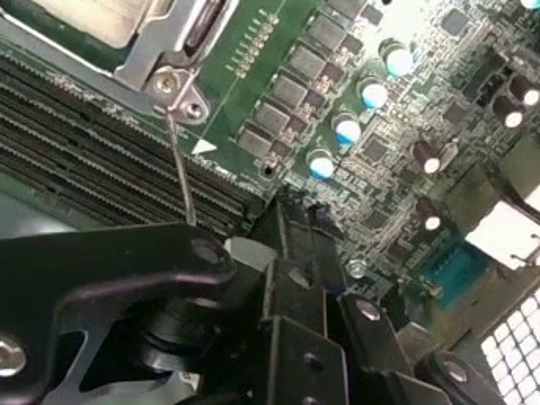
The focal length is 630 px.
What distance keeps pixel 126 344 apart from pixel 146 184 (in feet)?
0.39

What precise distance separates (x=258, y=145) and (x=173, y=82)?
3.4 centimetres

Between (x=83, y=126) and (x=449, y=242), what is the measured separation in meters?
0.14

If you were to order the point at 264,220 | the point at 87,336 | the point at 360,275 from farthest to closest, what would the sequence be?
the point at 360,275 → the point at 264,220 → the point at 87,336

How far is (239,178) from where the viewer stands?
0.22 meters

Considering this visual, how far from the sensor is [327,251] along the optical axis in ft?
0.47

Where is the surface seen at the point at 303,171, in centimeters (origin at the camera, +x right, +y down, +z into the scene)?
(1.2, -1.0, 21.8)

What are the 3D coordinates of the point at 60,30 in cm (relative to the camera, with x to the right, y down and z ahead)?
(-6.4, -5.2, 19.3)

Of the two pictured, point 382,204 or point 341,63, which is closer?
point 341,63

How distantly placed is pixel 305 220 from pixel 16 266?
8.3cm

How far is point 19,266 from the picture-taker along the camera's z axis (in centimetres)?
8.3

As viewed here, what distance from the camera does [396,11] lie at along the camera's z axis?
19.4 cm

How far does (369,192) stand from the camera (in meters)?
0.22

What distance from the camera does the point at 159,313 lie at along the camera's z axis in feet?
0.34

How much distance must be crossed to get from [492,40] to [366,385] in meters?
0.14

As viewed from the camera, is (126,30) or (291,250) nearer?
(291,250)

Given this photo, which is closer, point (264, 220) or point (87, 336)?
point (87, 336)

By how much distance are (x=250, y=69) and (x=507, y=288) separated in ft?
0.36

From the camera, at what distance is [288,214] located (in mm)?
152

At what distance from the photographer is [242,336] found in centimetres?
11.1

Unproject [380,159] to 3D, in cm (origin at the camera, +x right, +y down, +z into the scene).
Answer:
(3.7, -1.4, 21.5)

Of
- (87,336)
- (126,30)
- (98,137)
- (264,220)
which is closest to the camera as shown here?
(87,336)

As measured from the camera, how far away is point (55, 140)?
0.692ft
